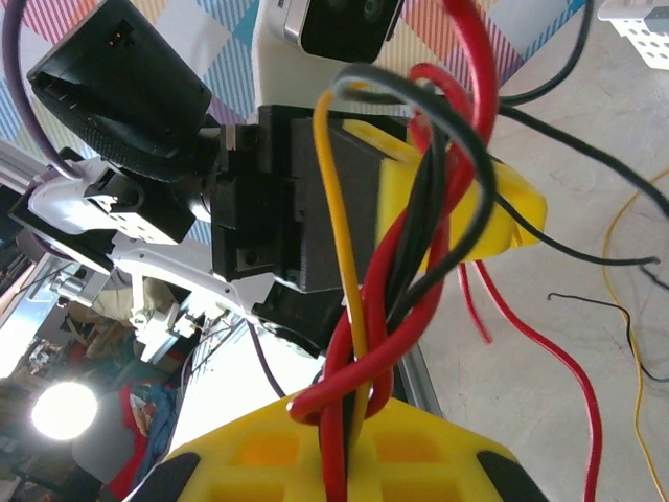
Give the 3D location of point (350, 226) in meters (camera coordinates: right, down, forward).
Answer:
(0.006, -0.008, 0.120)

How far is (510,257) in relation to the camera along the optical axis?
1.331ft

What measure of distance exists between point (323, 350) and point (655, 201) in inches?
12.31

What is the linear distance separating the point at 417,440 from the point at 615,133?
43.2 cm

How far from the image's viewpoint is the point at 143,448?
1377 mm

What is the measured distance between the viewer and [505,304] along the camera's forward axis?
372 millimetres

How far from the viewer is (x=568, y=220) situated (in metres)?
0.376

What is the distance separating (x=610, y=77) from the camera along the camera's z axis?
430 mm

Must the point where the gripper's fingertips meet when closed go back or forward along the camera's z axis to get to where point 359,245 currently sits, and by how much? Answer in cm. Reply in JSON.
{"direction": "forward", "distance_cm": 2.7}

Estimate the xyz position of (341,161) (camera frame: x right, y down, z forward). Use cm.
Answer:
(0.3, -2.7, 12.1)

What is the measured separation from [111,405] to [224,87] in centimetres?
127.0

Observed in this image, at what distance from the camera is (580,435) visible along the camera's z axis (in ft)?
0.895

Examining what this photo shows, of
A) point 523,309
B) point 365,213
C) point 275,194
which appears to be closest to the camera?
point 365,213

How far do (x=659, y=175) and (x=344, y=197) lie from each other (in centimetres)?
33.7

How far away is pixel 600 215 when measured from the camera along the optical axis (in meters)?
0.351

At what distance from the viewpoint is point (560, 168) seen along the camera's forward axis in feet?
1.366

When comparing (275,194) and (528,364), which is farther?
(528,364)

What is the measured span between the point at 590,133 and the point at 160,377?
5.240 feet

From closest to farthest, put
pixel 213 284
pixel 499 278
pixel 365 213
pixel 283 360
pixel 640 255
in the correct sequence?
pixel 365 213 < pixel 640 255 < pixel 499 278 < pixel 213 284 < pixel 283 360

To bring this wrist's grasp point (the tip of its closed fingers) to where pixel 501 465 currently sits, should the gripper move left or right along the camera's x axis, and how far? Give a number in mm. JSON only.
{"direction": "right", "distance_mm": 24}

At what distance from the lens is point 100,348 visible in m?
3.116

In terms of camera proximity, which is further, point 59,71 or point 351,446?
point 59,71

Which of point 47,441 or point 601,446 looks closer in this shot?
point 601,446

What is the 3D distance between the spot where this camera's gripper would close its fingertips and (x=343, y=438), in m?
0.029

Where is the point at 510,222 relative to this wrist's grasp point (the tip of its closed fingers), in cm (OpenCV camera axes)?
(5.1, -4.4, 2.7)

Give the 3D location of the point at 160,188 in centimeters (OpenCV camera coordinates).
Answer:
(-9.9, -3.7, 23.9)

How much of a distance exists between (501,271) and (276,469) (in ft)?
1.279
